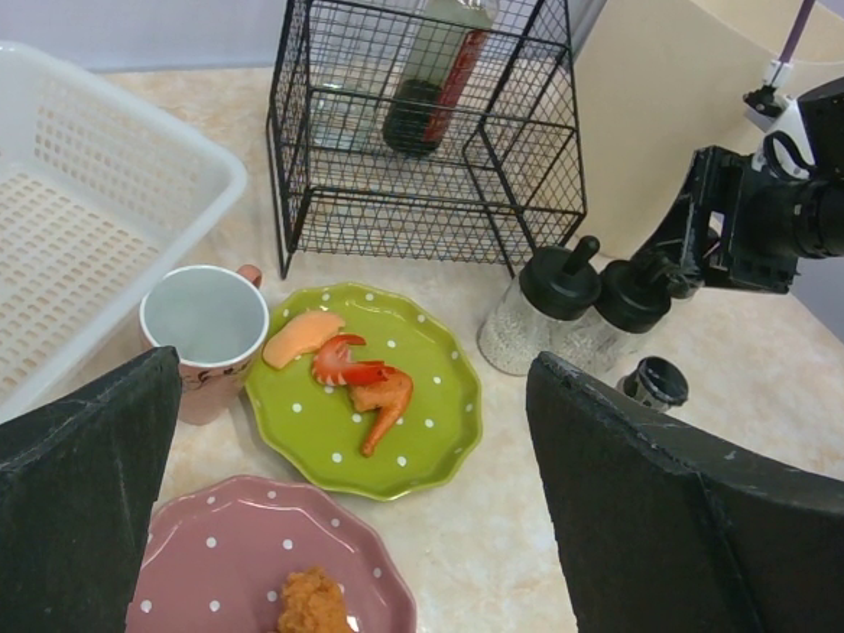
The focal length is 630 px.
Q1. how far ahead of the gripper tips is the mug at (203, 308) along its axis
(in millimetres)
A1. 192 mm

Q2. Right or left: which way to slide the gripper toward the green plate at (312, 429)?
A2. Left

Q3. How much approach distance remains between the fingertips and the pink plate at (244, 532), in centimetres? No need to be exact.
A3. 6 cm

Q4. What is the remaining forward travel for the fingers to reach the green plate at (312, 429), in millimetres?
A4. 141 mm

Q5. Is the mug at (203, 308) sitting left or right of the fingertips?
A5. Left

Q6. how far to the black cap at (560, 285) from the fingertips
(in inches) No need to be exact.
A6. 15 in

